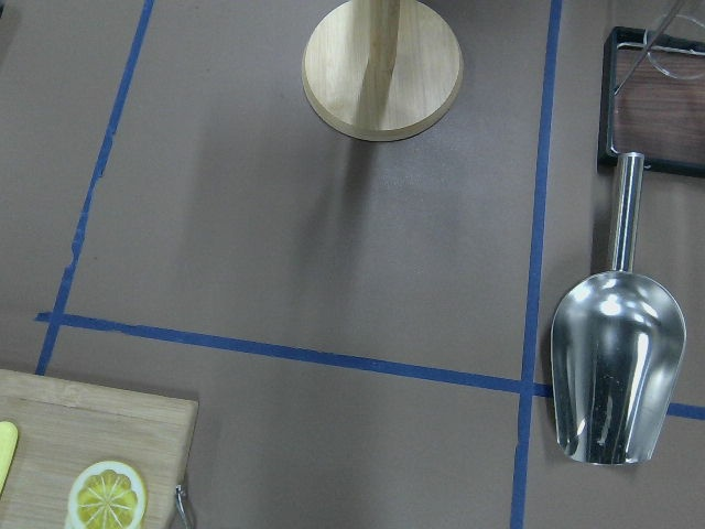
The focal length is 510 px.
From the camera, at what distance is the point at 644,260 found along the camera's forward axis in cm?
43.1

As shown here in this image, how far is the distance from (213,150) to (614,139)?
0.362 metres

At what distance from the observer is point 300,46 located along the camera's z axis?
49.6 centimetres

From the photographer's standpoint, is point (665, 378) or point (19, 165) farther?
point (19, 165)

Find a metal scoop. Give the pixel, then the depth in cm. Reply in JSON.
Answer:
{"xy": [611, 369], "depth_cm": 38.2}

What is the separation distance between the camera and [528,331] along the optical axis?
0.421 metres

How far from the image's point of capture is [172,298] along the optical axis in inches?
17.31

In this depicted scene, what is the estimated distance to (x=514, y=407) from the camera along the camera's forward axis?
407 millimetres

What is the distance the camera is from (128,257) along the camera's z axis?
450 mm

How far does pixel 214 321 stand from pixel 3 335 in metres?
0.184

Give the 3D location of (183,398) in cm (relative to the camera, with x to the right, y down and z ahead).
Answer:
(-14.0, 11.1, 41.8)

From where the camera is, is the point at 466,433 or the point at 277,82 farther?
the point at 277,82

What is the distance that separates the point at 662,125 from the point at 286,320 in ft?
1.231

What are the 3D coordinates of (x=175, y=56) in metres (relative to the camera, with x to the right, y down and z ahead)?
(-0.175, -0.202, 0.499)

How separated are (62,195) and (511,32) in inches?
17.73

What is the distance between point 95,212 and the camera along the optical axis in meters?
0.462

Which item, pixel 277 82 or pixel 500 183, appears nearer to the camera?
pixel 500 183

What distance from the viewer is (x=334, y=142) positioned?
470 mm

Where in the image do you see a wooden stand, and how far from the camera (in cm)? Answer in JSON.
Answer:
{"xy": [382, 66], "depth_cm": 46.3}
